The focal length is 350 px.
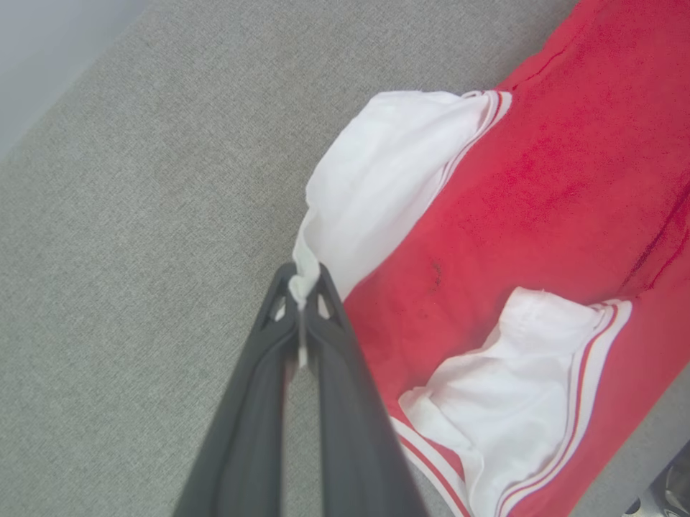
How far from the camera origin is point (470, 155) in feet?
0.758

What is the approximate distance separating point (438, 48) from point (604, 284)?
0.623 ft

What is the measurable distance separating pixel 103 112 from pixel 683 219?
40.3cm

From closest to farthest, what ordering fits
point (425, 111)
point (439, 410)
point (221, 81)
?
1. point (425, 111)
2. point (439, 410)
3. point (221, 81)

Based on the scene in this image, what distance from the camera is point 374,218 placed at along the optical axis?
0.165 meters

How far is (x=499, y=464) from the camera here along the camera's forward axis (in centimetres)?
20.3

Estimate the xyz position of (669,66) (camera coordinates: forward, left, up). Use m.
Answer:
(0.243, -0.226, 0.134)

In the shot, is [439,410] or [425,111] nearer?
[425,111]

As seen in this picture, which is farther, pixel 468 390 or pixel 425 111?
pixel 468 390

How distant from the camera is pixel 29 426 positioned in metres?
0.215

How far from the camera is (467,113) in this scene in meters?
0.172

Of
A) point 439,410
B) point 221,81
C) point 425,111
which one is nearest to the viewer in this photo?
point 425,111

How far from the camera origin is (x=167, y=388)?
21.7 centimetres

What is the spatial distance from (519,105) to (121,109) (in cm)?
27.7

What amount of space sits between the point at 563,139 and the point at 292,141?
17.8cm

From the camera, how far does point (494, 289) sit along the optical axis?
22.5 centimetres

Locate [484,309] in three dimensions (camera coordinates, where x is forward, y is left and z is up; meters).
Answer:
(0.226, -0.087, -0.031)

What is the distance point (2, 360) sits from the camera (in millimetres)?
219

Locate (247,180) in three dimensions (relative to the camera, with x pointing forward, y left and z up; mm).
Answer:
(228, 65, 52)

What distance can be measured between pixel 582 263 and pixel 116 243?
30.4 cm

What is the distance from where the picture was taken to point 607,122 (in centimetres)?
23.7

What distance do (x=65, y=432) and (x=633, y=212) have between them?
39.8 centimetres
